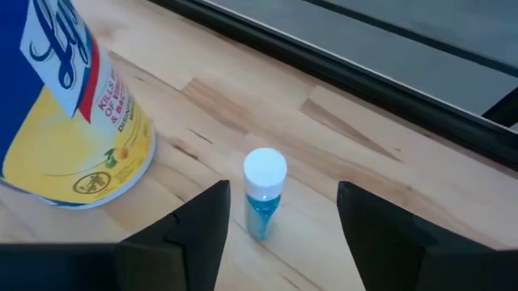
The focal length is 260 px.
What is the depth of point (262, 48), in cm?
29.8
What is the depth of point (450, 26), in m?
1.430
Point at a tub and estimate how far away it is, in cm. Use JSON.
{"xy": [70, 121], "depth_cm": 14.7}
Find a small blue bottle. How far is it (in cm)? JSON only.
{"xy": [265, 190], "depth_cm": 13.3}
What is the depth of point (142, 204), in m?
0.219
